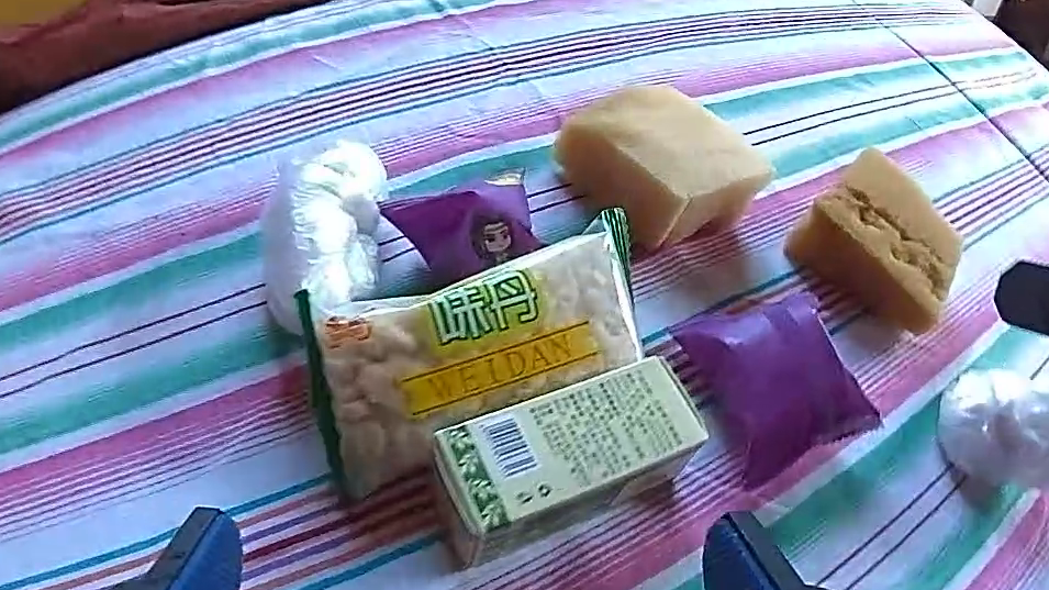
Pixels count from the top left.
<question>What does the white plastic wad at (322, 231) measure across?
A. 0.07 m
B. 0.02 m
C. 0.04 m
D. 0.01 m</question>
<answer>C</answer>
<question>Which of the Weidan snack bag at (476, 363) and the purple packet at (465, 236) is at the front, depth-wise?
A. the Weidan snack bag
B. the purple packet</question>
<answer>A</answer>
